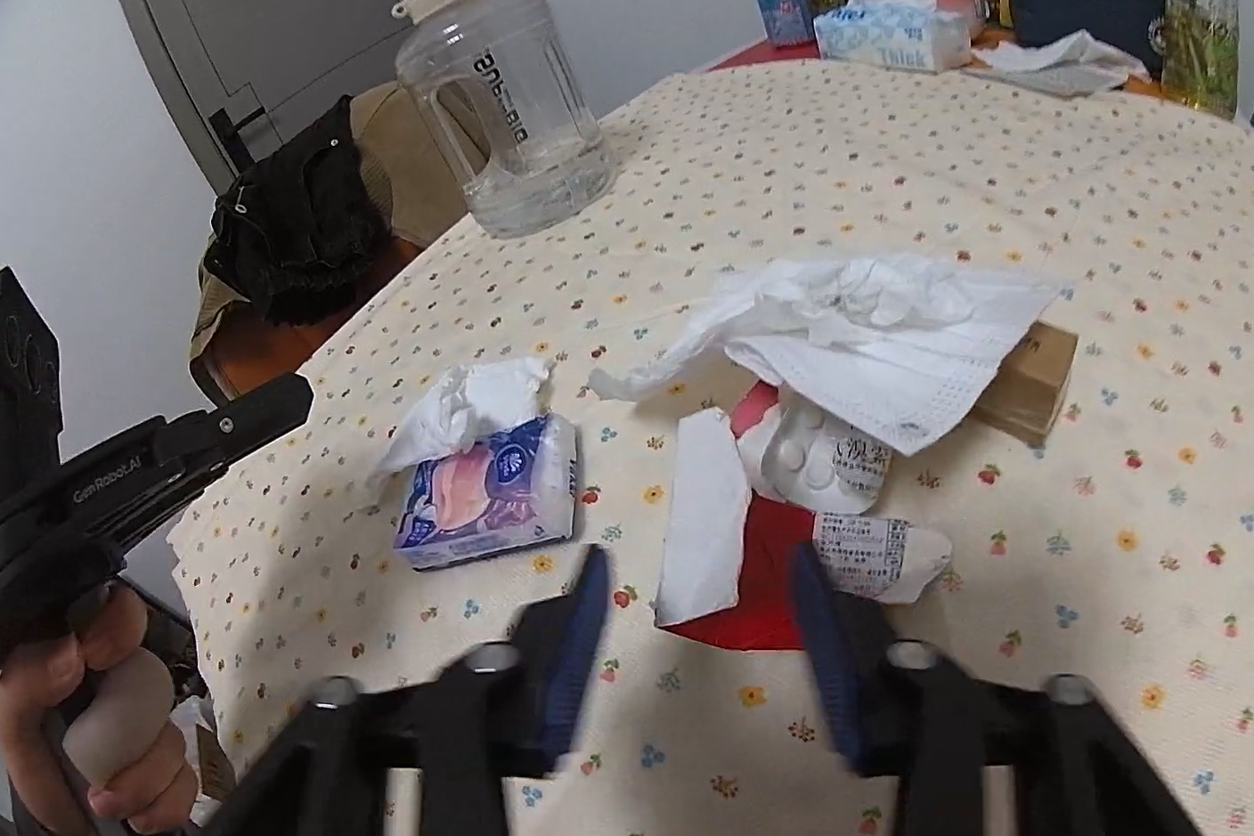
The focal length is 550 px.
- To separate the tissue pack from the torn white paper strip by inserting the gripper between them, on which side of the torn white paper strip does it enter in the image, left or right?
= left
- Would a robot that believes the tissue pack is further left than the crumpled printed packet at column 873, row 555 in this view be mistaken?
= no
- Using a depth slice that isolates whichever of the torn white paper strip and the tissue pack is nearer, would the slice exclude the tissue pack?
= yes
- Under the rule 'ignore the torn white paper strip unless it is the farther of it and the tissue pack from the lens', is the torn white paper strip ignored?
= yes
